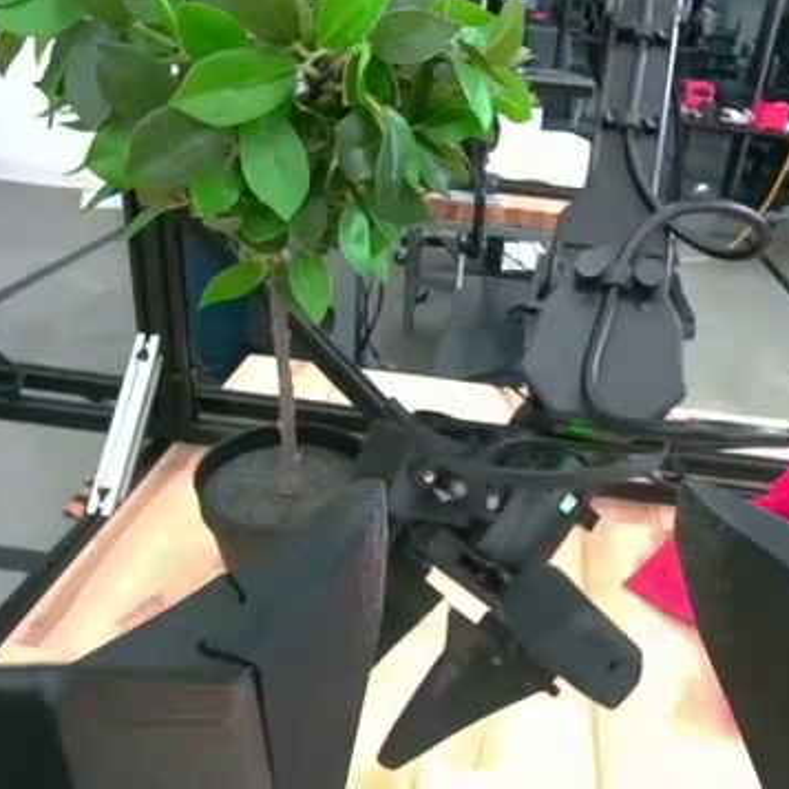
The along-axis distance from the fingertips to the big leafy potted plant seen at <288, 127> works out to 19 cm.
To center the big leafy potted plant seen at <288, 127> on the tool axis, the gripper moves 8 cm left and 5 cm up.
